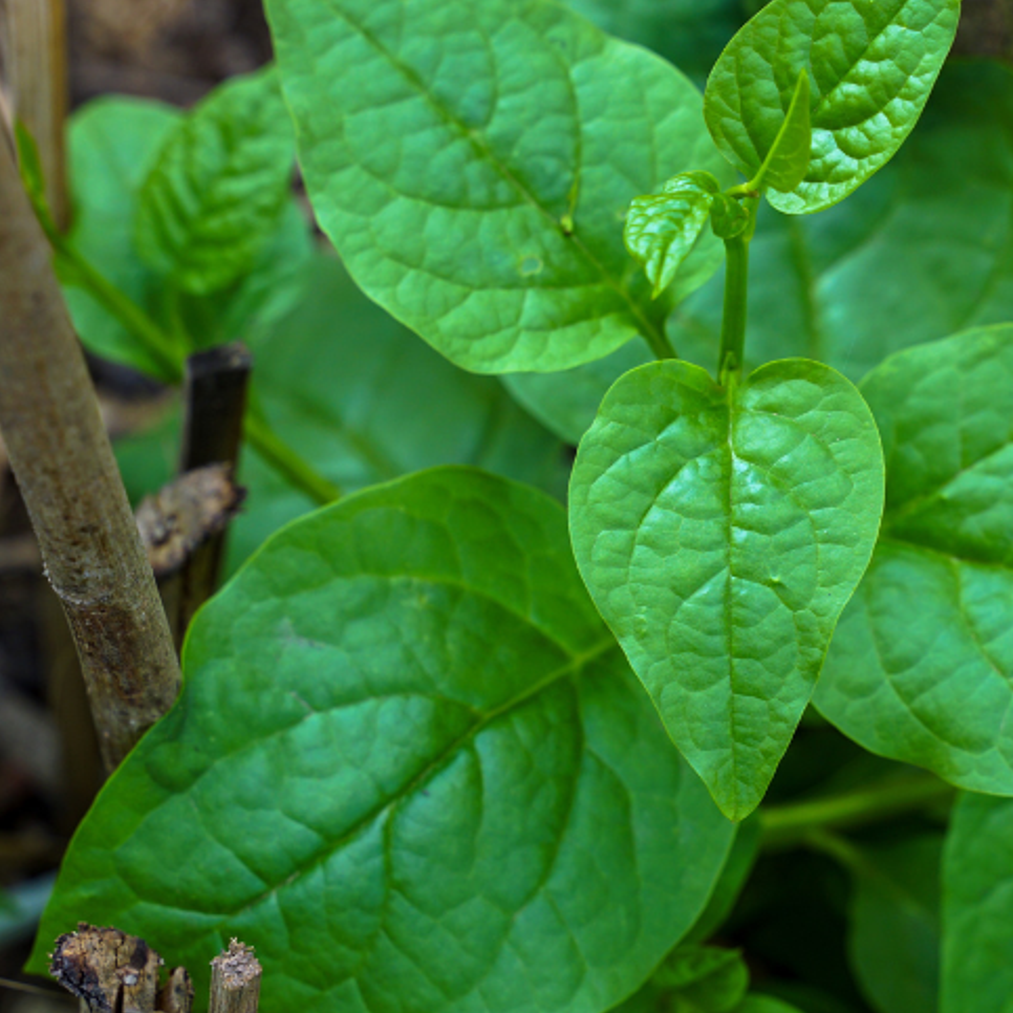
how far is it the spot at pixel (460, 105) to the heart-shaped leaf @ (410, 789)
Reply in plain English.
Straight-line distance, the spot at pixel (460, 105) to the heart-shaped leaf @ (410, 789): 10.7 centimeters.

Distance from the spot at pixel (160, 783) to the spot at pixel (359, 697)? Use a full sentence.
The 3D distance between the spot at pixel (359, 697) and the spot at pixel (160, 783) comes to 3.2 centimeters.

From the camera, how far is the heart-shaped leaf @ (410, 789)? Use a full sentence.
The distance between the lens and the heart-shaped leaf @ (410, 789) is 26.2 centimeters.

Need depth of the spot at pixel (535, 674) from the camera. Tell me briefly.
The depth of the spot at pixel (535, 674) is 27.4 centimeters.

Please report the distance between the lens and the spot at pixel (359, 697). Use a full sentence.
The spot at pixel (359, 697) is at a depth of 26.2 centimeters.

